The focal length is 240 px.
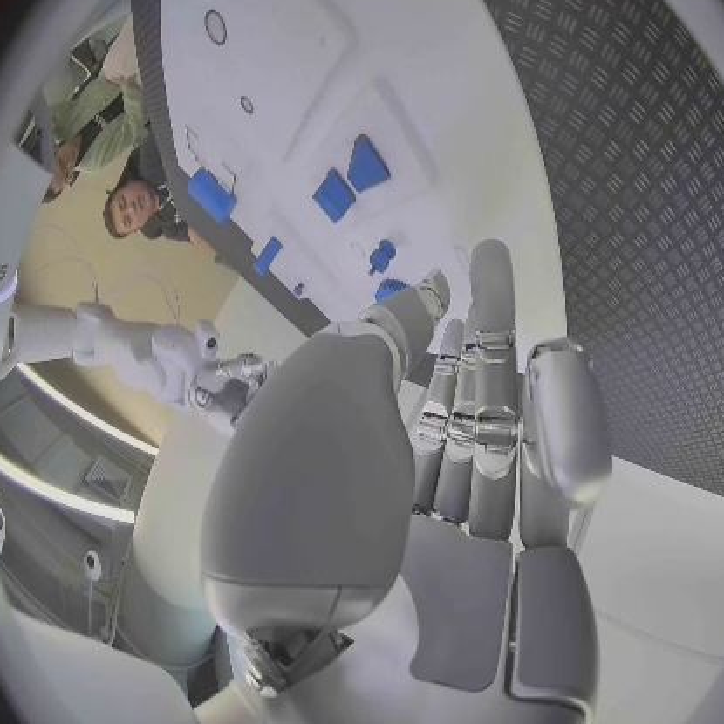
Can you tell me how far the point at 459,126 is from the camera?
0.260 ft

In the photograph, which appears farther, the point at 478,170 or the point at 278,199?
the point at 278,199

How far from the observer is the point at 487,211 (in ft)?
0.345

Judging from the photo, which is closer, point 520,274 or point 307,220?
point 520,274

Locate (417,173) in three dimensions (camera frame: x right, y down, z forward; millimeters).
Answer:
(27, -79, 108)

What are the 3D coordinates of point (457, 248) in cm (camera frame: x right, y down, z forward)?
(6.1, -6.0, 13.9)

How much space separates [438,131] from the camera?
0.087 meters

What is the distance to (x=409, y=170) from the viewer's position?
0.109 meters

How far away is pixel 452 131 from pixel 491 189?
2.9 centimetres

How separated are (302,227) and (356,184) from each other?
0.134m

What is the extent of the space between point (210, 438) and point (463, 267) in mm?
1344

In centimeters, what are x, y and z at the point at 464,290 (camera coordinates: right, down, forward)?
(7.7, -4.4, 16.6)

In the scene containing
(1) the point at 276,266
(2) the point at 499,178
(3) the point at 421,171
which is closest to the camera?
(2) the point at 499,178

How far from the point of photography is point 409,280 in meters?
0.196

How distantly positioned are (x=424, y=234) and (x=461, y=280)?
0.039m

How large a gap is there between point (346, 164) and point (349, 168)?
23mm

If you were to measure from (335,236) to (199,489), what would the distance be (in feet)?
4.537

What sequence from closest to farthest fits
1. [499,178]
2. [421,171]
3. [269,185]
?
[499,178] → [421,171] → [269,185]

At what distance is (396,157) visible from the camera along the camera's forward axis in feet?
0.351

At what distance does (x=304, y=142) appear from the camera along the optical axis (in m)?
0.132

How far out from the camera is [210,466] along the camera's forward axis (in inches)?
43.23

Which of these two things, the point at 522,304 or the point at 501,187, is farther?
the point at 522,304

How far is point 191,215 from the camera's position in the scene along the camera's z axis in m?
0.493
